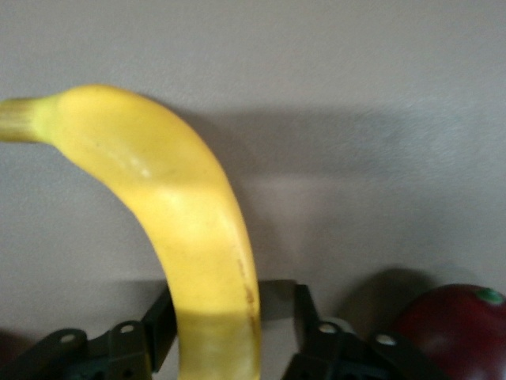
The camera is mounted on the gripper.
From the fingertips, the distance to the banana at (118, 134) comes to 10.7cm.
The lateral shift required before the jaws line up with the red fruit is 9.2cm right.
